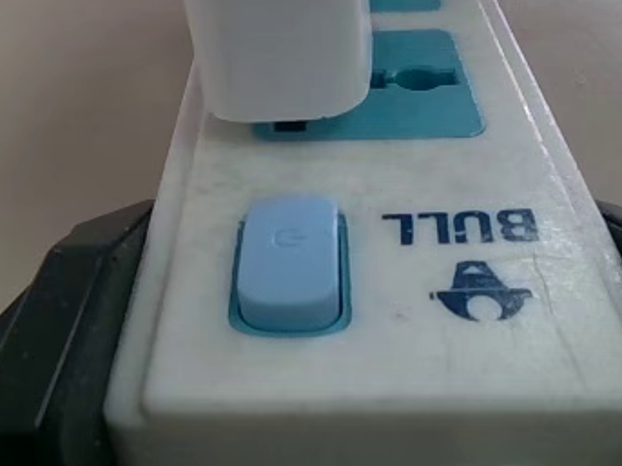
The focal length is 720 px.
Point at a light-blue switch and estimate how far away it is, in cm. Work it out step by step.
Pixel: (289, 243)
Opposite edges: (238, 264), (340, 264)
Apparent span = 340 − 238 = 102 px
Physical span ≈ 1.1 cm
Depth = focal length × physical span ÷ apparent span = 720 × 1.1 ÷ 102 = 7.8 cm
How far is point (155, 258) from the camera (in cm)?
8.4
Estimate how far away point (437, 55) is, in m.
0.116
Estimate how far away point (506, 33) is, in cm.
12.8
